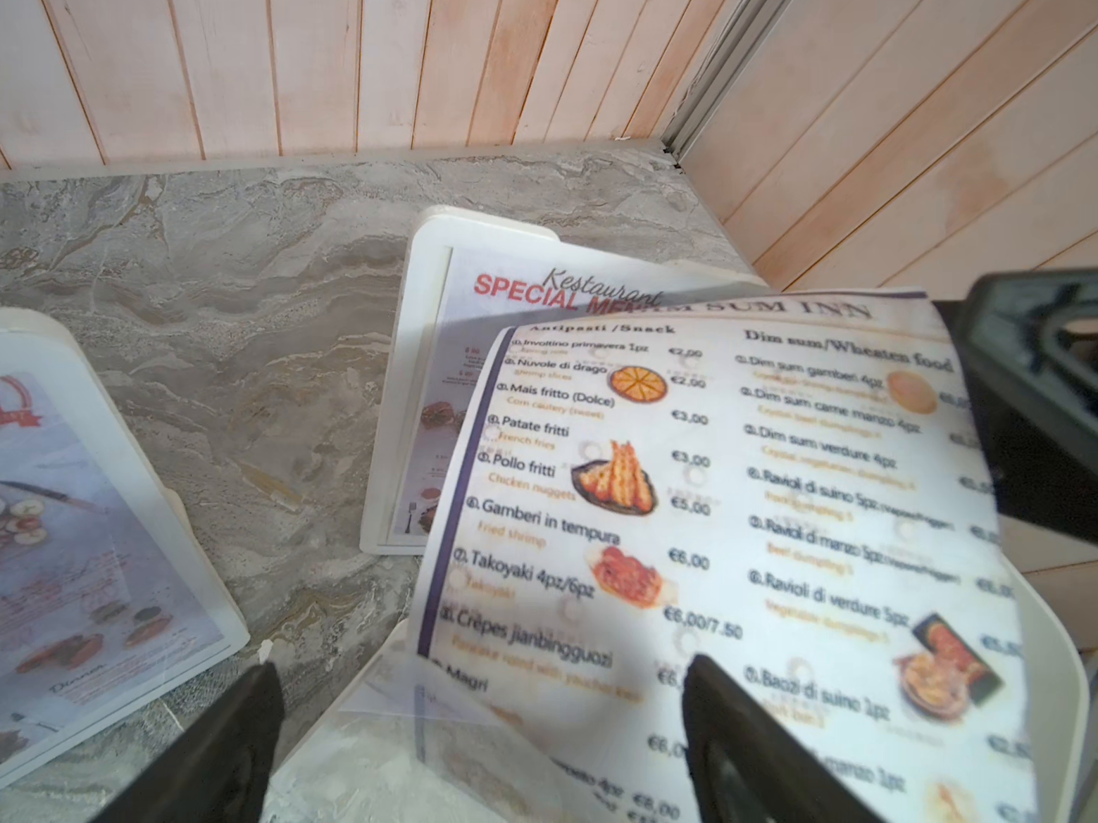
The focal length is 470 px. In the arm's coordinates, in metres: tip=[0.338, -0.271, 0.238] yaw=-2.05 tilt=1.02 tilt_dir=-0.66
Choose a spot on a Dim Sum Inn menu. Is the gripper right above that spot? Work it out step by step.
Dim Sum Inn menu: at (720, 481)
Where the gripper would land: (375, 695)
Gap right in the picture ~ 0.070 m
Gap up in the picture ~ 0.046 m
Picture right, in the arm's axes = (cos(yaw), sin(yaw)) = (cos(-2.05), sin(-2.05)) = (-0.461, -0.887)
Picture up, in the arm's axes = (-sin(yaw), cos(yaw)) = (0.887, -0.461)
Move = gap right * picture right + gap up * picture up = 0.070 * (-0.461, -0.887) + 0.046 * (0.887, -0.461) = (0.009, -0.083) m
Target = tip + move = (0.338, -0.271) + (0.009, -0.083) = (0.347, -0.354) m
Length of the move = sqrt(0.009**2 + (-0.083)**2) = 0.083 m
Lined up (within 0.02 m)? 0.083 >= 0.02, so no
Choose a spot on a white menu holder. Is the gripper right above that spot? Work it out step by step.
White menu holder: at (25, 601)
Where the gripper would land: (375, 695)
Gap right in the picture ~ -0.128 m
Gap up in the picture ~ 0.023 m
Picture right, in the arm's axes = (cos(yaw), sin(yaw)) = (cos(-2.05), sin(-2.05)) = (-0.461, -0.887)
Picture up, in the arm's axes = (-sin(yaw), cos(yaw)) = (0.887, -0.461)
Move = gap right * picture right + gap up * picture up = -0.128 * (-0.461, -0.887) + 0.023 * (0.887, -0.461) = (0.079, 0.103) m
Target = tip + move = (0.338, -0.271) + (0.079, 0.103) = (0.417, -0.168) m
Length of the move = sqrt(0.079**2 + 0.103**2) = 0.130 m
Lined up (within 0.02 m)? 0.130 >= 0.02, so no
